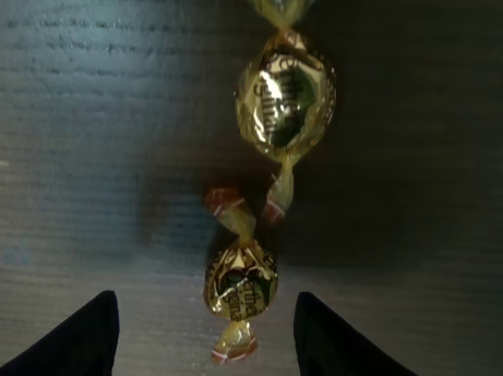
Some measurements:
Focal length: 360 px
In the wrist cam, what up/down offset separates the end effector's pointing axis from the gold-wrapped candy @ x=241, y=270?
0.7 centimeters up
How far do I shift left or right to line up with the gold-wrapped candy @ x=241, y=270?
0.8 centimeters to the right
